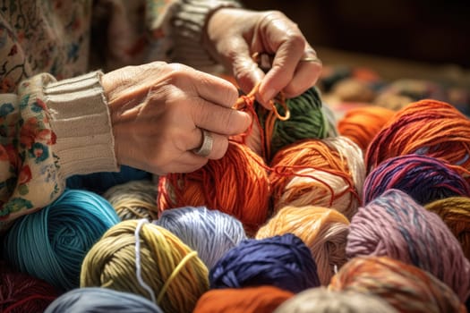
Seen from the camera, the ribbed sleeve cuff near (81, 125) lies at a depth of 66.2 cm.
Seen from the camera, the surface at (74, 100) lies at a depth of 66.2 cm.
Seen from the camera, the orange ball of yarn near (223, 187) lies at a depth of 68.5 cm.
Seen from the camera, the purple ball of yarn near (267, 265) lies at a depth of 58.2 cm.
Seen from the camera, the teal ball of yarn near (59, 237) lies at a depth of 67.1 cm.
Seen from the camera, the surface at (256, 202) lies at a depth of 68.9 cm.
